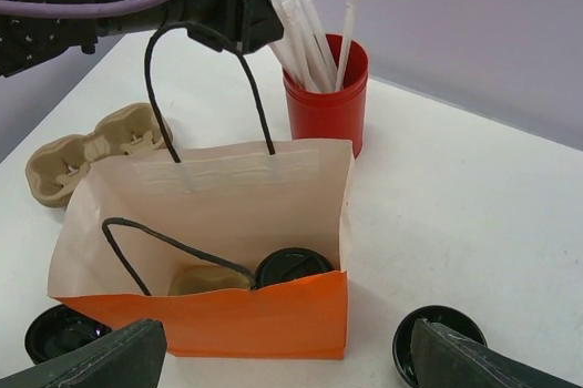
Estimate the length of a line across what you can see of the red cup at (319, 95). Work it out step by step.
Actual span: about 9.9 cm
Edge pixels: (286, 93), (365, 100)
Span in the image = sqrt((365 - 286)^2 + (100 - 93)^2) = 79 px
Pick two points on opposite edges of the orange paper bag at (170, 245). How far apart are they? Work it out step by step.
Actual span: about 21.4 cm
Edge pixels: (56, 243), (348, 249)
Span in the image = sqrt((348 - 56)^2 + (249 - 243)^2) = 292 px
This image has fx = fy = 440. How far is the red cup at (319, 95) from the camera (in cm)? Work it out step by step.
Distance = focal length * actual span / span in the image = 440 * 9.9 / 79 = 55.1 cm
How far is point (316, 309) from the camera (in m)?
0.340
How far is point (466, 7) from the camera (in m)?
0.566
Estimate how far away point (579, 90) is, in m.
0.575
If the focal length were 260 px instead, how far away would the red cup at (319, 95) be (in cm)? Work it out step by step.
Distance = focal length * actual span / span in the image = 260 * 9.9 / 79 = 32.6 cm
